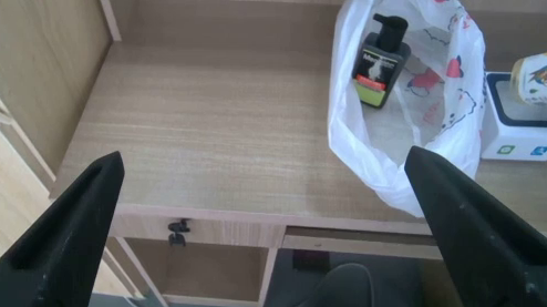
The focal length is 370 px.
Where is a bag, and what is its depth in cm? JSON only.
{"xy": [430, 115], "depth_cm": 52.3}
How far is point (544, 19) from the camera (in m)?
0.66
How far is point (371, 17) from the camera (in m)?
0.47
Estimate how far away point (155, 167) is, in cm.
48.8
